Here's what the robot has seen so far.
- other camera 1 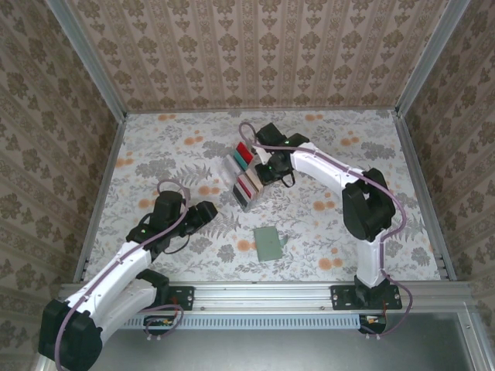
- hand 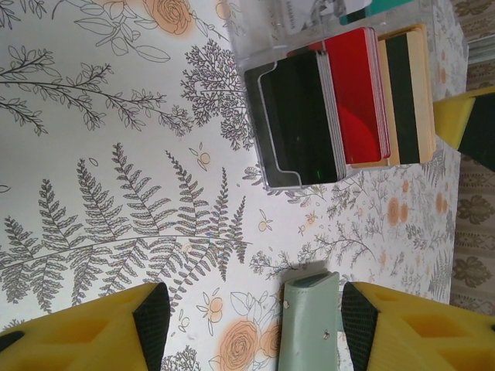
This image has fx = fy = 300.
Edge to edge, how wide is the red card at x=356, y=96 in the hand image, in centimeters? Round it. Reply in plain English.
That'd be about 3 cm.
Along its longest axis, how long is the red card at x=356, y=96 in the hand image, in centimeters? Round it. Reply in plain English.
Roughly 8 cm at its longest.
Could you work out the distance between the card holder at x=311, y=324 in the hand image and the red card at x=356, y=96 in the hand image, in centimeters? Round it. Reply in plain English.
approx 18 cm
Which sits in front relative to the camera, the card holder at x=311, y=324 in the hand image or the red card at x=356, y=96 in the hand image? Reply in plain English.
That would be the red card.
